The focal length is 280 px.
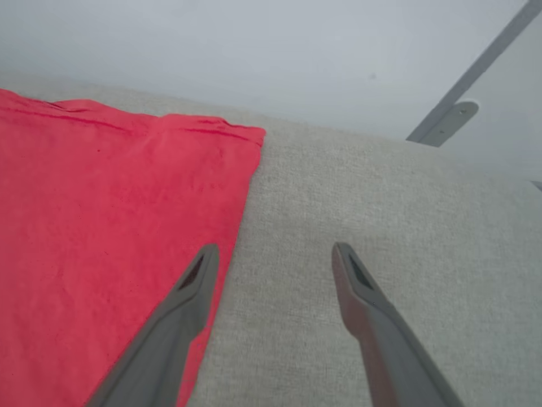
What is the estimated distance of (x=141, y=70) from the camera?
1.181 feet

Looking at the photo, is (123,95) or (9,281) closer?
(9,281)

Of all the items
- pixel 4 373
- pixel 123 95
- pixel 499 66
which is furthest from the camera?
pixel 499 66

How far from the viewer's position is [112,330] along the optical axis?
0.596 feet

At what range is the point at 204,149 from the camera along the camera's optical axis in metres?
0.241

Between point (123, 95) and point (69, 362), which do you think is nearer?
point (69, 362)

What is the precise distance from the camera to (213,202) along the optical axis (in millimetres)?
223

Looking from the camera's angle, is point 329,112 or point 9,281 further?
point 329,112

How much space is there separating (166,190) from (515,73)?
18.05 inches

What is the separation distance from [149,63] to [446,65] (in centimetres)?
35.6

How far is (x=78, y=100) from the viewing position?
0.820 feet

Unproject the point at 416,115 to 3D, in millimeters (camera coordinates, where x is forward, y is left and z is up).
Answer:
(394, -207, 125)

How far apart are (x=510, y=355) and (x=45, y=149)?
42.3cm

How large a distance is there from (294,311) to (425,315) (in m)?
0.107

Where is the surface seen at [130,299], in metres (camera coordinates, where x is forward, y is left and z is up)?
(0.190, 0.097, -0.067)

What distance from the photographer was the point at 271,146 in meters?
0.253

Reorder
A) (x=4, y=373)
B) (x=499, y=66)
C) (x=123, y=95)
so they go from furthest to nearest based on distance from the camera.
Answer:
1. (x=499, y=66)
2. (x=123, y=95)
3. (x=4, y=373)

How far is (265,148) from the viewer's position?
25.1cm

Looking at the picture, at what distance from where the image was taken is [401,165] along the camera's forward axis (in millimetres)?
267

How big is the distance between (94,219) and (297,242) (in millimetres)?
157

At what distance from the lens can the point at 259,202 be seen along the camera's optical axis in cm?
22.8

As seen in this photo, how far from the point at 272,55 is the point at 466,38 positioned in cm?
20.4

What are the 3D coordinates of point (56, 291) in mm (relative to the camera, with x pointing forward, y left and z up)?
(187, 148, -61)
